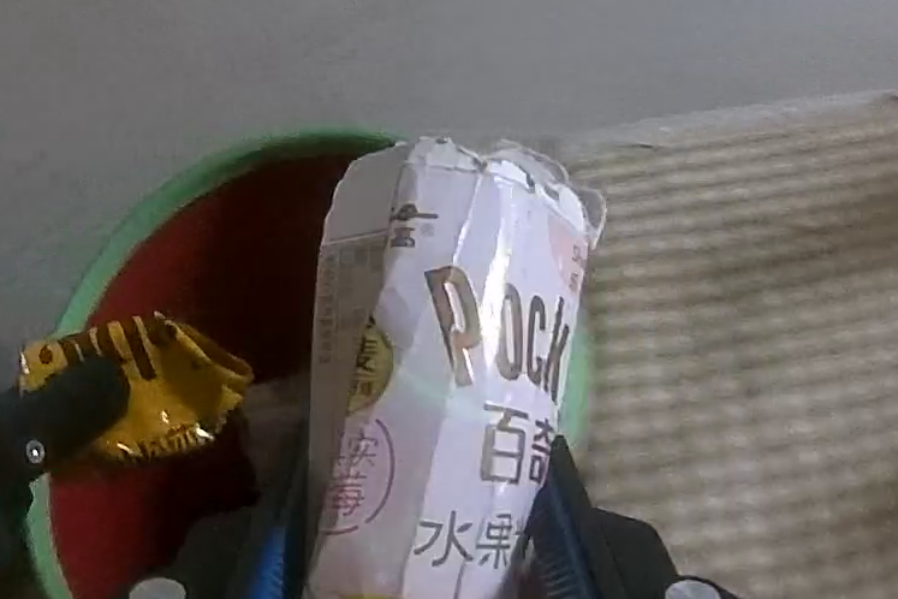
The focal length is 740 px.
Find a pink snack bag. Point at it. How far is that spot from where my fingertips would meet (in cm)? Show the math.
Where the fingertips would meet: at (424, 483), depth: about 12.9 cm
Pink snack bag: at (451, 251), depth: about 10.0 cm
Ahead = object depth - fingertip depth = 10.0 - 12.9 = -2.9 cm
Right of the fingertips: about 0.3 cm
Down from the fingertips: about -4.0 cm
Total distance = sqrt(ahead^2 + right^2 + down^2) = sqrt((-2.9)^2 + 0.3^2 + (-4.0)^2) = 4.9 cm
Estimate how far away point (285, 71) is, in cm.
43.8
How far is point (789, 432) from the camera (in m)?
0.218
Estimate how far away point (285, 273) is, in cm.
37.1
